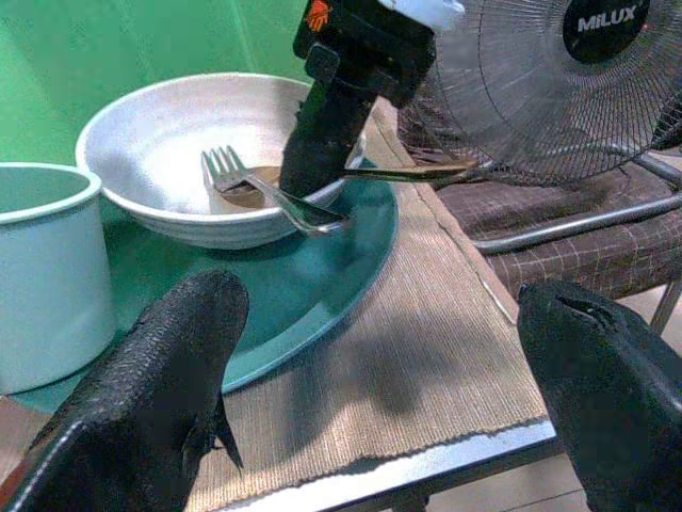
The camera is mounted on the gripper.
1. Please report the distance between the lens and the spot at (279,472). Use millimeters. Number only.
171
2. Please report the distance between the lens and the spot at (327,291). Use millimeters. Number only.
225
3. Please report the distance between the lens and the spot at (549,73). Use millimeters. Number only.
539
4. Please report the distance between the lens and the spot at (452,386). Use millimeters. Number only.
187
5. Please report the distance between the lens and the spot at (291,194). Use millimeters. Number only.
212
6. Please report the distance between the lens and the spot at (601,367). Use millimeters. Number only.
71
